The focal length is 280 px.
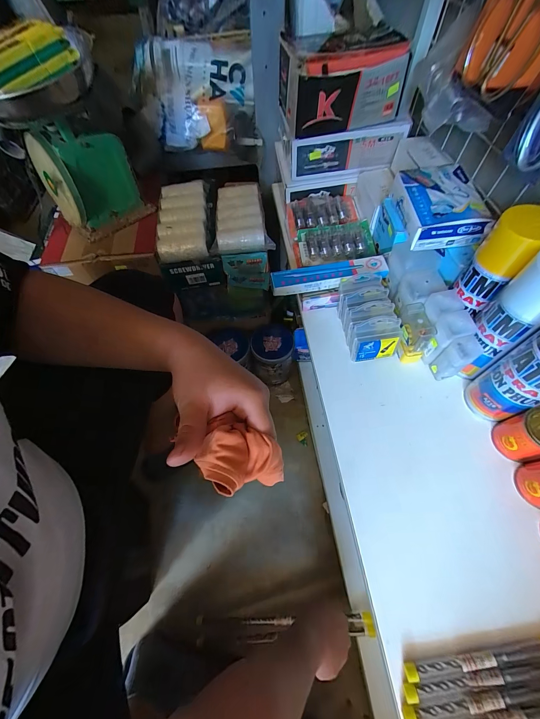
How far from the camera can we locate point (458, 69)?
1.238ft

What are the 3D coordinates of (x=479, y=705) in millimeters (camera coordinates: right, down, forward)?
(204, 337, 271)

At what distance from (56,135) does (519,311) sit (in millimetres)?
708

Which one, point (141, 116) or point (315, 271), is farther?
point (141, 116)

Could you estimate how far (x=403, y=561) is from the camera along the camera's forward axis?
0.366 meters

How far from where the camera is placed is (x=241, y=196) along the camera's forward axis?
611 millimetres

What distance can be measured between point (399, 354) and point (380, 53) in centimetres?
50.0

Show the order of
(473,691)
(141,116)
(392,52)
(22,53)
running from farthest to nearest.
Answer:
(141,116) → (392,52) → (22,53) → (473,691)

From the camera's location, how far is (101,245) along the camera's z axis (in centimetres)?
53.4

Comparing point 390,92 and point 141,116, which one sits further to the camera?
point 141,116

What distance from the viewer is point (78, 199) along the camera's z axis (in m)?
0.485

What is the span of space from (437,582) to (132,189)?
78.9 centimetres

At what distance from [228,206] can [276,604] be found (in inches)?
33.28

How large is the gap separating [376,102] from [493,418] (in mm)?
552

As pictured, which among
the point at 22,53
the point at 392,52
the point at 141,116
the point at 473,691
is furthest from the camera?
the point at 141,116

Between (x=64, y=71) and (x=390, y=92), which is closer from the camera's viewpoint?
(x=64, y=71)

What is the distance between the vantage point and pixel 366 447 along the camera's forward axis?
1.518ft

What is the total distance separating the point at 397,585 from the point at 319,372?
1.010 ft

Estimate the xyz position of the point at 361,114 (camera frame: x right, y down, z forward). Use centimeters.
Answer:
(16.1, -43.4, 49.3)

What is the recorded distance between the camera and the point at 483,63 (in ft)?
1.114

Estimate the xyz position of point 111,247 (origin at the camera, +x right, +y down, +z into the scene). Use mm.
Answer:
(-301, -212, 528)

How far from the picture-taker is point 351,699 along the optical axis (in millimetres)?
528

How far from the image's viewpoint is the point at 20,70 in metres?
0.377
